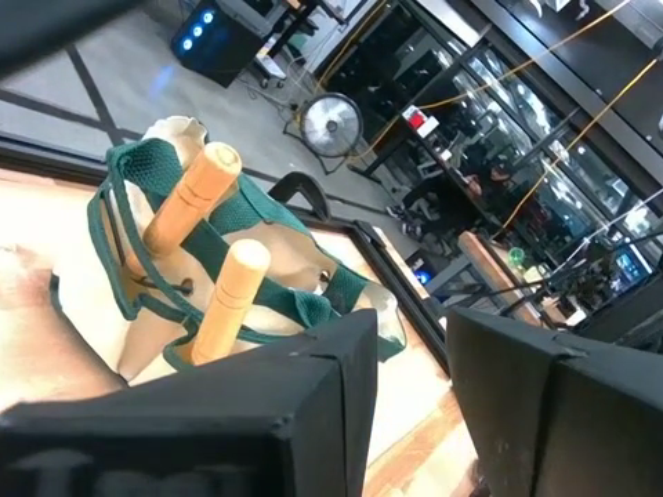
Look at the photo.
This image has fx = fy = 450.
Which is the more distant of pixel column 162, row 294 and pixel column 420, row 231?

pixel column 420, row 231

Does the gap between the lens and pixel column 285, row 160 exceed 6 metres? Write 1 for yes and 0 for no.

0

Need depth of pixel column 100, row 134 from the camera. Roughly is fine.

approx. 2.0 metres

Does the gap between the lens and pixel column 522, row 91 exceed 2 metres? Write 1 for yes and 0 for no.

1

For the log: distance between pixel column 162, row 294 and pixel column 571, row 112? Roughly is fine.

approx. 5.3 metres

